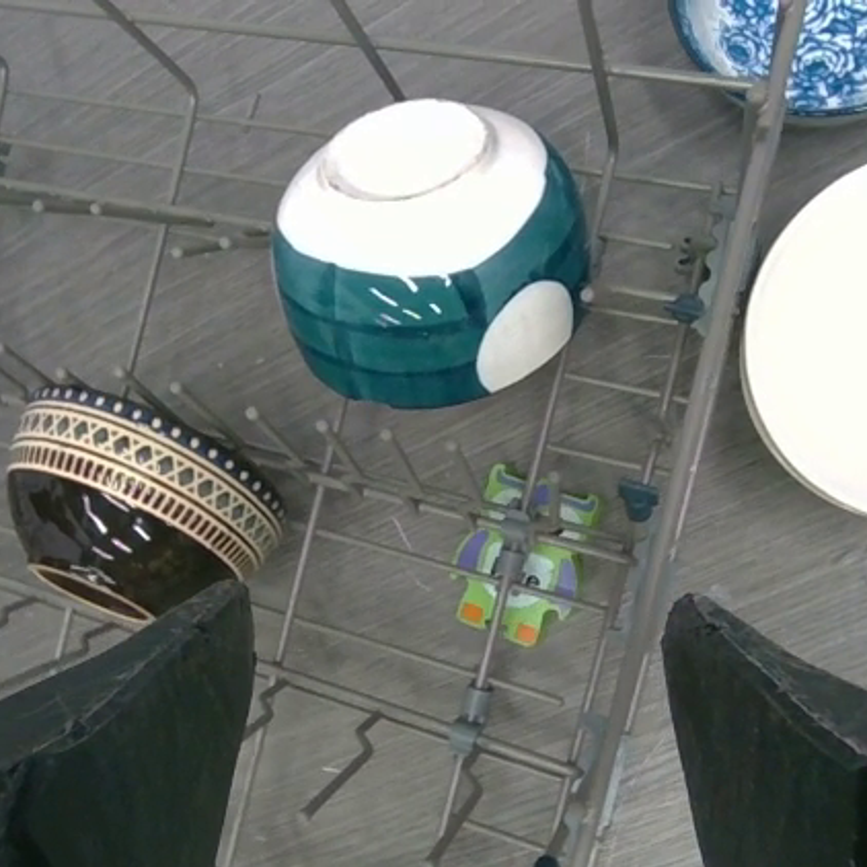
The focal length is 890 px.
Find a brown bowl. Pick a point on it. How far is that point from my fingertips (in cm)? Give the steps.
Where the fingertips would meet: pixel (455, 612), depth ≈ 14.9 cm
Brown bowl: pixel (142, 504), depth ≈ 31.1 cm
Ahead = object depth − fingertip depth = 31.1 − 14.9 = 16.2 cm
Right of the fingertips ≈ -11.3 cm
Down from the fingertips ≈ -1.8 cm
Distance = √(ahead² + right² + down²) = √(16.2² + (-11.3)² + (-1.8)²) = 19.8 cm
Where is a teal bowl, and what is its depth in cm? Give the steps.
Location: (430, 251)
Edge pixels: (276, 283), (586, 221)
Apparent size = √((586 − 276)² + (283 − 221)²) = 316 px
Actual size ≈ 10.3 cm
Distance from the camera = focal length × actual size ÷ apparent size = 890 × 10.3 ÷ 316 = 29.0 cm
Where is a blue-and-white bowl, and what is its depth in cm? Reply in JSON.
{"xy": [835, 44], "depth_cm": 36.4}
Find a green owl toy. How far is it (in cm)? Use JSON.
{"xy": [535, 574], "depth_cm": 37.5}
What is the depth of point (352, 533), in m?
0.415
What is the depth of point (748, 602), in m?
0.369
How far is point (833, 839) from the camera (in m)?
0.082
